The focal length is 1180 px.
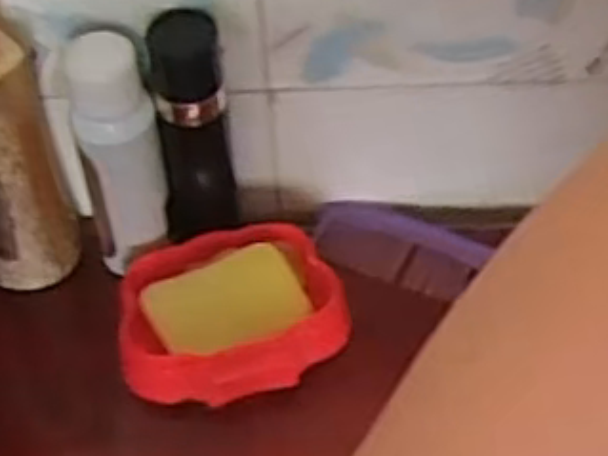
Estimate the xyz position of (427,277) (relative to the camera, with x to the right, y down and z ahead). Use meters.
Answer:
(0.069, 0.028, 0.656)

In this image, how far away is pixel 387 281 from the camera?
2.151 ft

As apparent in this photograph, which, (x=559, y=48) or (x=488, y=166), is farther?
(x=488, y=166)

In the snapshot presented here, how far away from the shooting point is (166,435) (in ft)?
2.063

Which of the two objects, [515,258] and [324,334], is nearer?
[515,258]

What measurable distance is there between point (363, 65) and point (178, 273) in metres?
0.149

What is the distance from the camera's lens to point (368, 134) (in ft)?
2.127

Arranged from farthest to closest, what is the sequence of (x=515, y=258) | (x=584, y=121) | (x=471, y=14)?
(x=584, y=121) → (x=471, y=14) → (x=515, y=258)

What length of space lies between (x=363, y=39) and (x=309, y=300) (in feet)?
0.463

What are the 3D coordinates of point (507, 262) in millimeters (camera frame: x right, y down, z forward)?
(55, 9, 319)

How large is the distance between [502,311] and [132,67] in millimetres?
297

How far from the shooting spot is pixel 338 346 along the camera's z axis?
623mm

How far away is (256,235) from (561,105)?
17.9 centimetres

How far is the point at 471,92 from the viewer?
62.6 centimetres

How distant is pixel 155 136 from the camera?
1.967ft

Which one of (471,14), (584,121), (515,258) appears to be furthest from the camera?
(584,121)

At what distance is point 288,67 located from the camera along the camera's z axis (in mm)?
611

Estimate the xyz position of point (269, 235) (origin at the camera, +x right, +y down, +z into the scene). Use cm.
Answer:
(-1.9, 0.4, 64.6)

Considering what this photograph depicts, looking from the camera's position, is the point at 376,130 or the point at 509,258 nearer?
the point at 509,258

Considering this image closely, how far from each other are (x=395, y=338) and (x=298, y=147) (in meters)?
0.118

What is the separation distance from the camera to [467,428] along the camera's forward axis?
28.8 centimetres

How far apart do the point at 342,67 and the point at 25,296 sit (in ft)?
0.754

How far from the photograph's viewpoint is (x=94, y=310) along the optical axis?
27.82 inches
